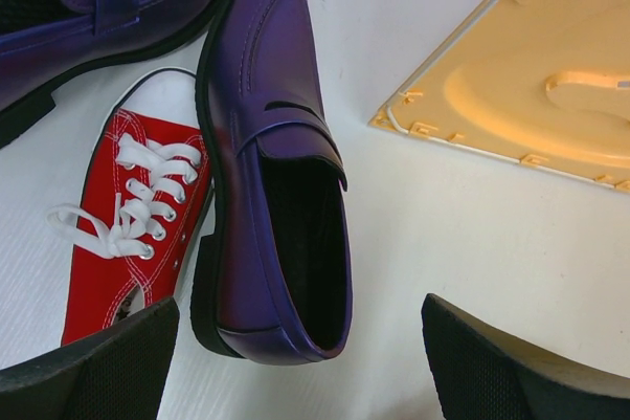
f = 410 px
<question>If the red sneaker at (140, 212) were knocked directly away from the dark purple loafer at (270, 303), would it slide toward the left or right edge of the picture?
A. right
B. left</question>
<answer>B. left</answer>
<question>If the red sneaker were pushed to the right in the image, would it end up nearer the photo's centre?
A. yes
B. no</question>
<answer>A. yes</answer>
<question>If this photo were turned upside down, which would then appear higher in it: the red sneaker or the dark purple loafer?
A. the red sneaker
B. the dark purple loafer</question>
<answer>B. the dark purple loafer</answer>
